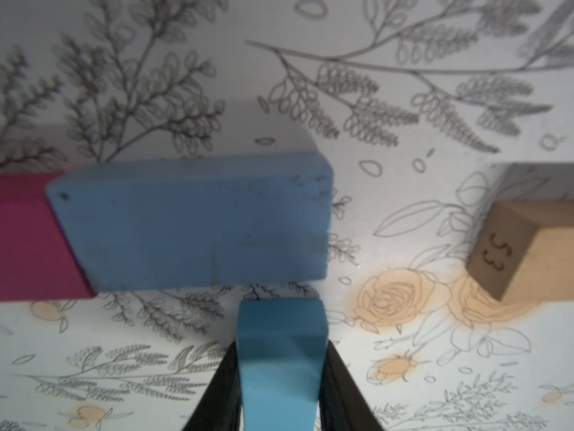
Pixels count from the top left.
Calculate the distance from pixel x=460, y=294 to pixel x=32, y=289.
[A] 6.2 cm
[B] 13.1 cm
B
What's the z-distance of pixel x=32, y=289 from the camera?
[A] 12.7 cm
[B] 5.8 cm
B
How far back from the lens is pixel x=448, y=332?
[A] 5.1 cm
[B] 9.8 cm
B
